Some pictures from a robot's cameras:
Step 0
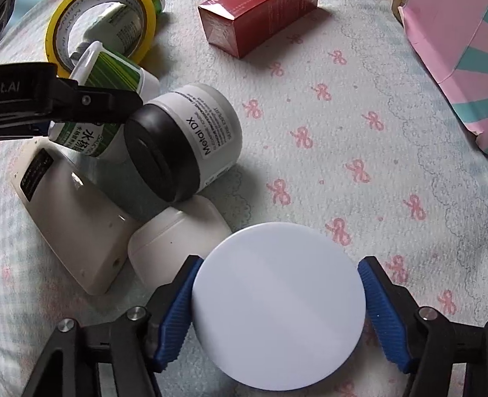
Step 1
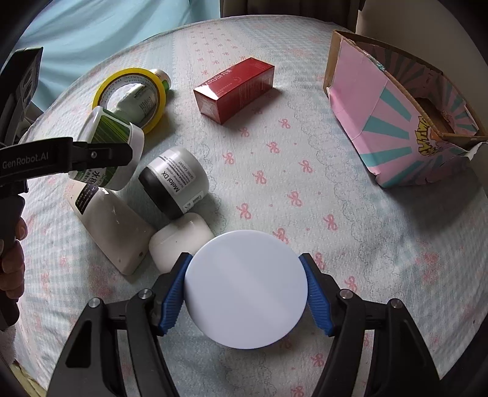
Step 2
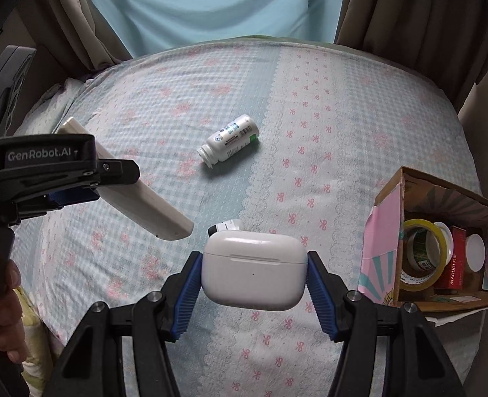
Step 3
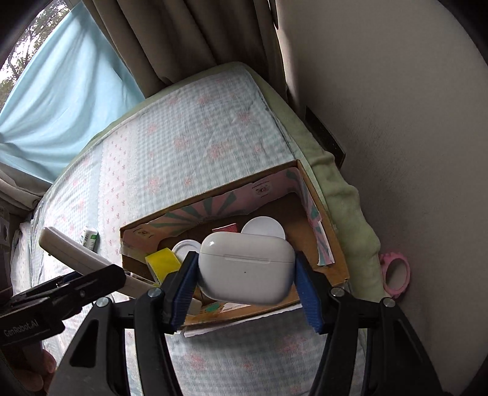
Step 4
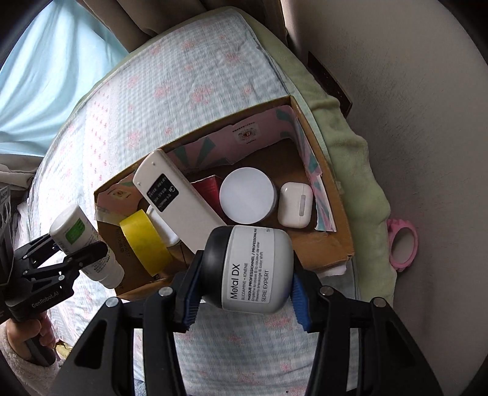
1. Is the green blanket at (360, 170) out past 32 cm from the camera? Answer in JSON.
{"estimate": false}
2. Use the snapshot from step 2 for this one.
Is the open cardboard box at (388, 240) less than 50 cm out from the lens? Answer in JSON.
{"estimate": true}
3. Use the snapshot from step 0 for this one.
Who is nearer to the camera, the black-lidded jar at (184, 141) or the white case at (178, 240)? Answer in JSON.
{"estimate": "black-lidded jar"}
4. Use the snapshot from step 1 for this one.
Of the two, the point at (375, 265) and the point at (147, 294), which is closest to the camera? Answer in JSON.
{"estimate": "point at (147, 294)"}
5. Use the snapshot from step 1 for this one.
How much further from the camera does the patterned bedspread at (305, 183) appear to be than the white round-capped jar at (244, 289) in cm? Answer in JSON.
{"estimate_cm": 8.3}
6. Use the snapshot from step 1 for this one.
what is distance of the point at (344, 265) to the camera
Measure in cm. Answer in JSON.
{"estimate_cm": 14.5}
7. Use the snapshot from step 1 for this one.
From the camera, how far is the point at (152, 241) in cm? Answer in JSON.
{"estimate_cm": 15.2}
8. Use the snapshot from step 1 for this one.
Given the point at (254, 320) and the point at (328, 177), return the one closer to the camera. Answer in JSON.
{"estimate": "point at (254, 320)"}
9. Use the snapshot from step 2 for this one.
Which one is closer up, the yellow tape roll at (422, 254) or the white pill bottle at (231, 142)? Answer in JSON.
{"estimate": "yellow tape roll"}
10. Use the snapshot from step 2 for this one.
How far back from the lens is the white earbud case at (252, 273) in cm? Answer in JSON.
{"estimate_cm": 9.8}
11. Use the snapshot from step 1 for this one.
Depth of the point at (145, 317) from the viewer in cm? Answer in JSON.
{"estimate_cm": 5.9}
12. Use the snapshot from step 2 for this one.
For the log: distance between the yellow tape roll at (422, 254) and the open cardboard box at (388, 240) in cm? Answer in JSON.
{"estimate_cm": 8.4}
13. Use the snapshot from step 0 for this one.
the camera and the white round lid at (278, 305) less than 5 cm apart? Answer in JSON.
{"estimate": false}
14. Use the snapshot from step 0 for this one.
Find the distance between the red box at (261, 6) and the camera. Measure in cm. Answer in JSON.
{"estimate_cm": 15.2}
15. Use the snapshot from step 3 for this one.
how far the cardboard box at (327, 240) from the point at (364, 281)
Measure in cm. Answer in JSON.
{"estimate_cm": 14.8}
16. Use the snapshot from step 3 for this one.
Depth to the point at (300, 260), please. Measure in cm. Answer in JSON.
{"estimate_cm": 10.3}
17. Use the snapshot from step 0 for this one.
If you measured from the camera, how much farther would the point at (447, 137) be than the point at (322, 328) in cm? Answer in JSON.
{"estimate_cm": 4.9}
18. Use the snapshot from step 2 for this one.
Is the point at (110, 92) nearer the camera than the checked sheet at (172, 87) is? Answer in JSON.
{"estimate": false}
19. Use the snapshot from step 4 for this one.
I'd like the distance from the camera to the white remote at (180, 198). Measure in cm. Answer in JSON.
{"estimate_cm": 19.3}
